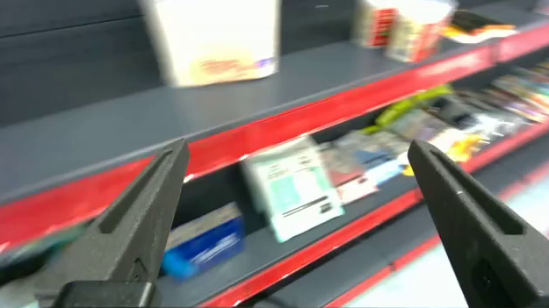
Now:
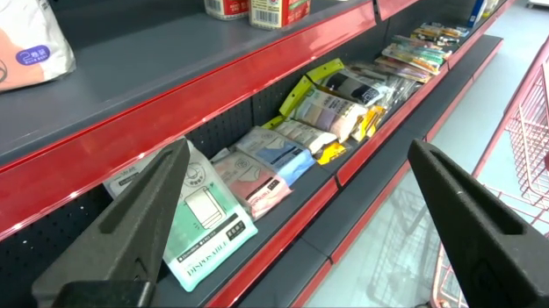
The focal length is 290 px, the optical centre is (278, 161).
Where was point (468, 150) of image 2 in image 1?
out of view
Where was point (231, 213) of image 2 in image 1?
[324, 194]
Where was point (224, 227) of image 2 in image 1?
[318, 202]
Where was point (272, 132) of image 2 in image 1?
[369, 137]
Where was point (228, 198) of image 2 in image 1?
[325, 182]
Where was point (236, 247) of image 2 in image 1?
[323, 220]
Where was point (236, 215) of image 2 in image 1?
[327, 197]
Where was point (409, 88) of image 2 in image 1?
[519, 124]
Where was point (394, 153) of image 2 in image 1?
[484, 185]
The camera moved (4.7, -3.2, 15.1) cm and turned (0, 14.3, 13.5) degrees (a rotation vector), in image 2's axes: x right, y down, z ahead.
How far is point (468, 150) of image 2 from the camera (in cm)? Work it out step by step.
In image 1: out of view, so can't triangulate
Depth by eye ≈ 159.0 cm
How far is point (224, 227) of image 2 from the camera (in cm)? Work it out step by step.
In image 1: (318, 202)
Lens distortion: small
Without the rotation = (318, 202) rotated by (0, -14.3, -13.5) degrees = (254, 200)
Parallax in x = 254 - 224 = 30 px
Pixels from centre = 254 - 278 = -24 px
Depth = (focal length * move right - pixels from centre * move ahead) / parallax = (290 * 4.7 - (-24) * 15.1) / 30 = (1363 - (-362.4)) / 30 = 1725.4 / 30 = 57.5 cm
